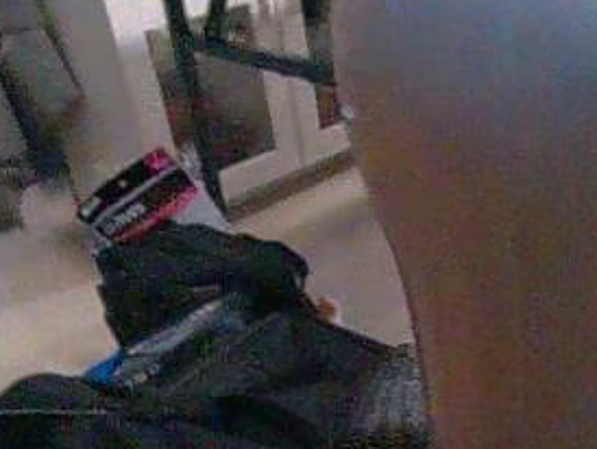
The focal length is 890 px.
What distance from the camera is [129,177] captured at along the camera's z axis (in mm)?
1103

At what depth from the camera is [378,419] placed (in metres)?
0.066

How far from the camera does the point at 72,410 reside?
2.412 feet

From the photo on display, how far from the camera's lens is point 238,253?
3.515 feet

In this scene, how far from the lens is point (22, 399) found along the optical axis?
2.501ft

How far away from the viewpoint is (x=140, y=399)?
75.9 centimetres

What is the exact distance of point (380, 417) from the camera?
2.59 inches
